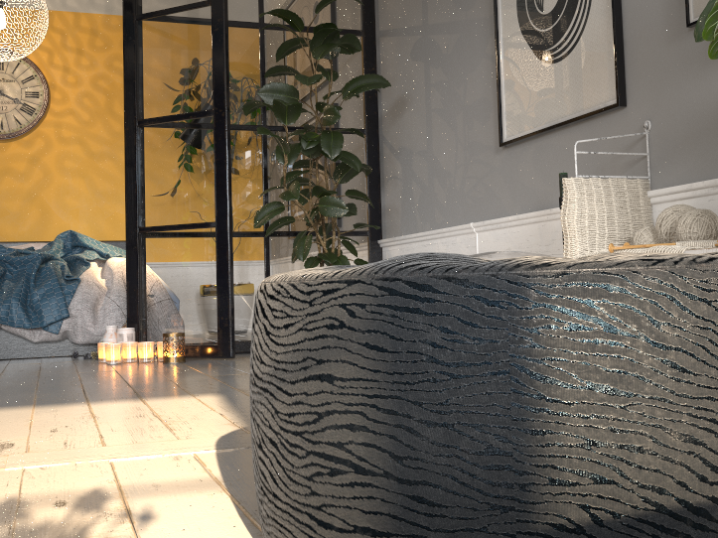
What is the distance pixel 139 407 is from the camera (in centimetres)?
255

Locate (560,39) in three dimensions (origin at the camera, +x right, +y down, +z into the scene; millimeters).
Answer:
(730, -833, 3149)

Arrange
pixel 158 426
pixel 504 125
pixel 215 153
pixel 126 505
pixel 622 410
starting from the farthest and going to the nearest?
pixel 215 153 → pixel 504 125 → pixel 158 426 → pixel 126 505 → pixel 622 410

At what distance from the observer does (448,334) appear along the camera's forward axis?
81cm

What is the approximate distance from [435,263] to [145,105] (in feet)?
12.8

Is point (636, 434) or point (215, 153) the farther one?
point (215, 153)

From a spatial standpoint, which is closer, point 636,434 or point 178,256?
point 636,434

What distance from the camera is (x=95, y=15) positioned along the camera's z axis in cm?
707

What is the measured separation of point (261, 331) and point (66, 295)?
4023mm

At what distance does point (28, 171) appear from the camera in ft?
22.5

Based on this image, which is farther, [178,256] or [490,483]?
[178,256]

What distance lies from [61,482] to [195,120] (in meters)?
3.05

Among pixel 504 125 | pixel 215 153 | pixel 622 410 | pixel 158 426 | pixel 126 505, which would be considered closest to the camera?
pixel 622 410

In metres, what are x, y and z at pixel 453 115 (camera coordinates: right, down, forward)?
(0.44, -0.71, 4.06)

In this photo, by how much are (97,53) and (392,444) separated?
686cm

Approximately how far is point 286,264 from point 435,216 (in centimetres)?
95

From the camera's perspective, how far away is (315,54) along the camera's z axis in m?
4.17

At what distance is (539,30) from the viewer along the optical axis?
3.28 metres

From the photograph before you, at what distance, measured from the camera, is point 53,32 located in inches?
274

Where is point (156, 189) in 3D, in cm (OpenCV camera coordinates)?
(-103, -41, 446)

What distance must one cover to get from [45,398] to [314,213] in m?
1.83

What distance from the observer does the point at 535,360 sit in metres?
0.79

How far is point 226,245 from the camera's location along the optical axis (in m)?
4.25
